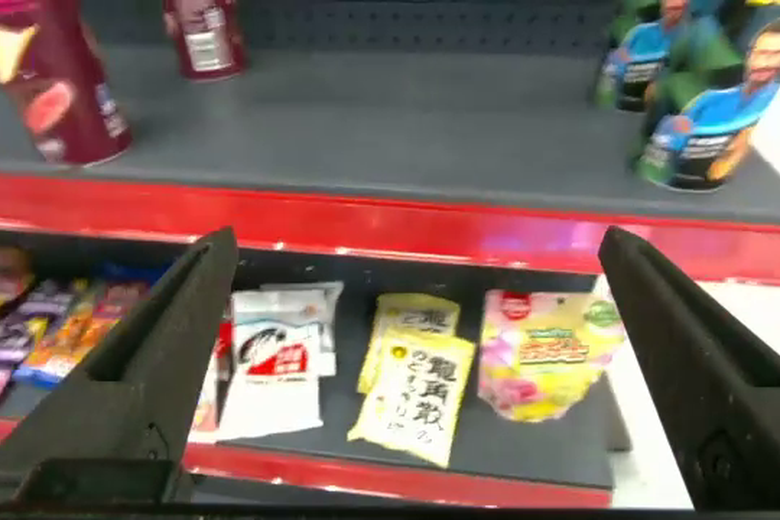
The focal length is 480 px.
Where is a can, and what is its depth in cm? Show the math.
Pixel: (29, 33)
Endpoints: (8, 93), (96, 46)
Size in pixels = sqrt((96 - 8)^2 + (93 - 46)^2) = 100 px
Physical size ≈ 6.5 cm
Distance from the camera = focal length * physical size / size in pixels = 480 * 6.5 / 100 = 31.2 cm
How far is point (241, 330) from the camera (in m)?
0.720
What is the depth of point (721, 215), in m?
0.309
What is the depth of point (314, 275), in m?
0.824
